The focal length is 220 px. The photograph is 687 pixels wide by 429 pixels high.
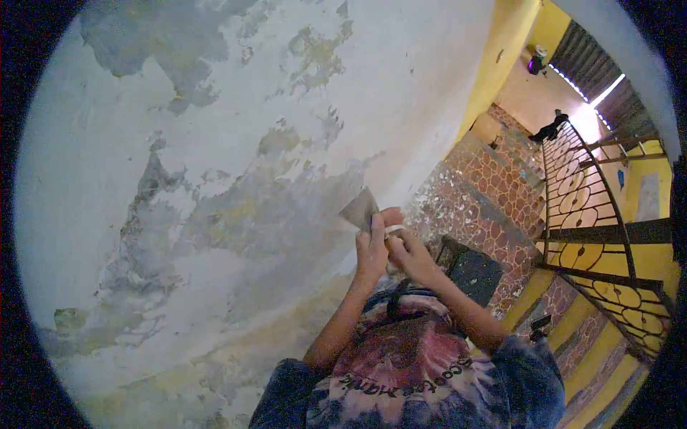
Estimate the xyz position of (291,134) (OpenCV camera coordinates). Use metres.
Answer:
(-0.052, -0.079, 0.203)

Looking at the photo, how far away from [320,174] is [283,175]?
77mm

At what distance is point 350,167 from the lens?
37.2cm

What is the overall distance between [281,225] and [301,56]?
0.777 ft

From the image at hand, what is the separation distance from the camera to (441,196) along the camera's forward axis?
1.324m

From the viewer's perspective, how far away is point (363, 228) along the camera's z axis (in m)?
0.357

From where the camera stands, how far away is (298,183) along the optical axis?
0.279 meters

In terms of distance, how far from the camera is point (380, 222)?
0.357 meters

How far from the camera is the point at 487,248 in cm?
118.8

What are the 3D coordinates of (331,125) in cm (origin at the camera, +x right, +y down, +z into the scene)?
(-1.4, -10.5, 24.5)

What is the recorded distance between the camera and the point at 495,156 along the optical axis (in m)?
1.666

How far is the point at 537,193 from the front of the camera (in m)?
1.482

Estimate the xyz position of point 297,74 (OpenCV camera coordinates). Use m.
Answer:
(-0.039, -0.114, 0.150)

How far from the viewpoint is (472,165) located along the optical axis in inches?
58.06
